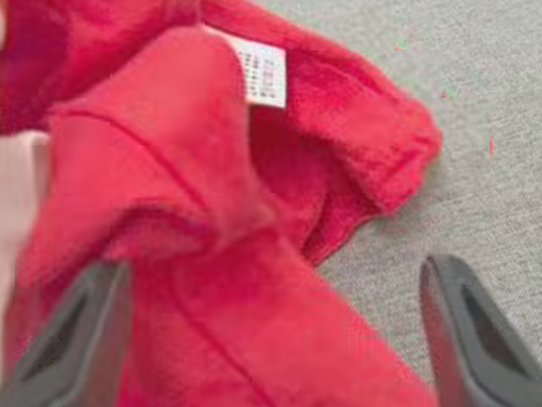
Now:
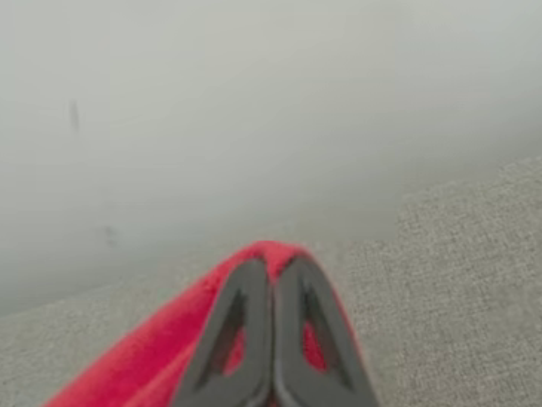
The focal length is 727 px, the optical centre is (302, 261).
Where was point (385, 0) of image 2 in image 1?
out of view
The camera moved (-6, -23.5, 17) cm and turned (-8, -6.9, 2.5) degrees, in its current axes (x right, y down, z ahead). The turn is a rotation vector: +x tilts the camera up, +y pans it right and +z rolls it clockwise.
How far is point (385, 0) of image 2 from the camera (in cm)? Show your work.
Same point in image 1: out of view, so can't triangulate
Estimated depth ≈ 35.3 cm
